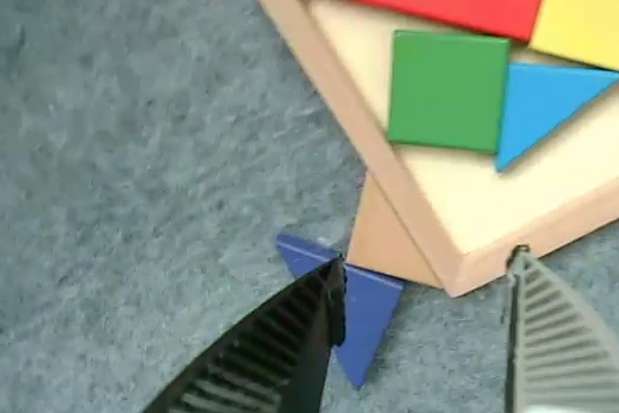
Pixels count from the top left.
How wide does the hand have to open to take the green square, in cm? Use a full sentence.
The real width of the green square is roughly 3.5 centimeters.

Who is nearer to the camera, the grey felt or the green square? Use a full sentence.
Comparing the grey felt and the green square, the smaller distance from the camera belongs to the green square.

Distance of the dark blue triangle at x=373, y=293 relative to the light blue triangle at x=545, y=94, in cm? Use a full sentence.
The estimated distance from the dark blue triangle at x=373, y=293 to the light blue triangle at x=545, y=94 is 8.6 centimeters.

